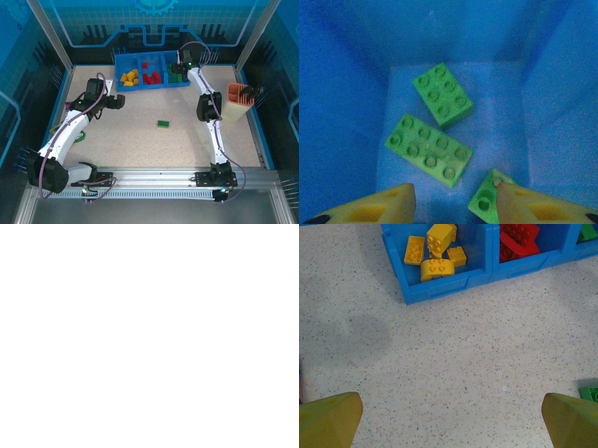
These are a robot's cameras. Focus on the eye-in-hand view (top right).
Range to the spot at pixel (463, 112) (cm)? 16.5 cm
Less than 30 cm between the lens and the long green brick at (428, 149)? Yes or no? Yes
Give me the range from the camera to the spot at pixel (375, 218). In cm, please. 7.2 cm
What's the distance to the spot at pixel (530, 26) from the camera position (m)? 0.152 m
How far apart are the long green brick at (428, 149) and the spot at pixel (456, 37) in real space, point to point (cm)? 9.2 cm
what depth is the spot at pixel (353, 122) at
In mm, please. 144 mm
